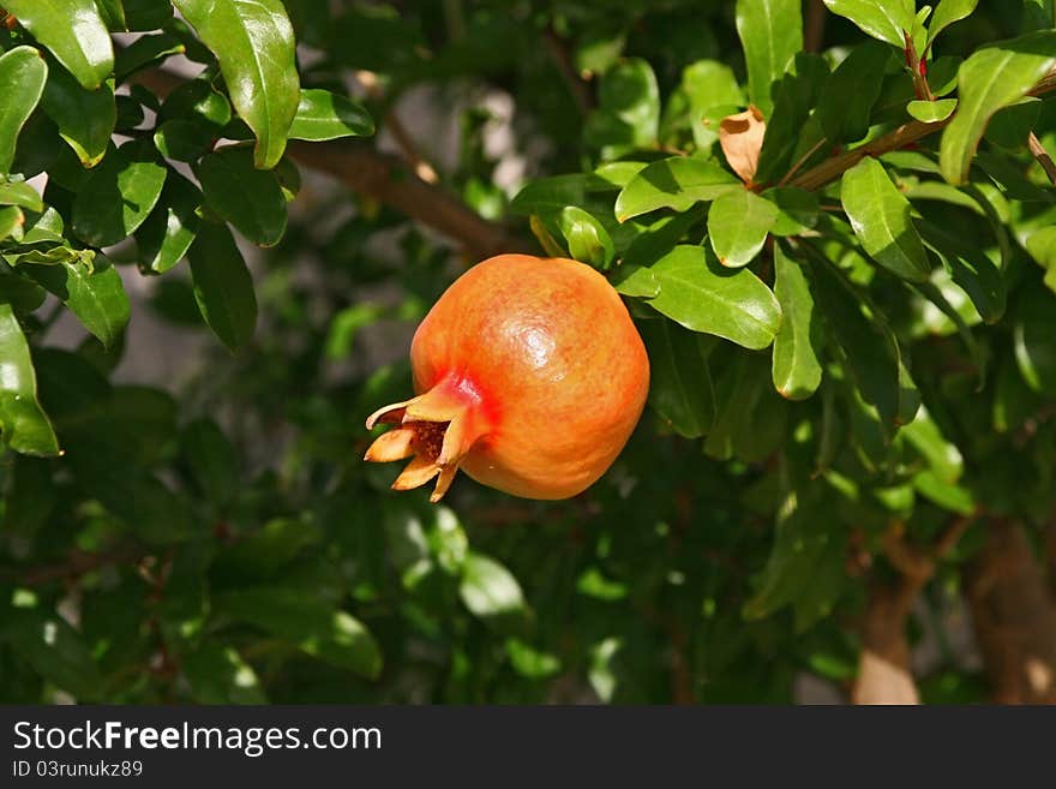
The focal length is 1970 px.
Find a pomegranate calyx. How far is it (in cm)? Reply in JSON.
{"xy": [425, 438], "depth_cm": 57.0}
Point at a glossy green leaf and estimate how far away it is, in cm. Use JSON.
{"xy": [861, 341], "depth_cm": 65.2}
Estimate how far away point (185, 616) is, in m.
0.80
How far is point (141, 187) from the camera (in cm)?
60.8
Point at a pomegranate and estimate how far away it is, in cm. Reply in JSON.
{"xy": [520, 382], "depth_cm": 55.5}
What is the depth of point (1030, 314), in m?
0.74
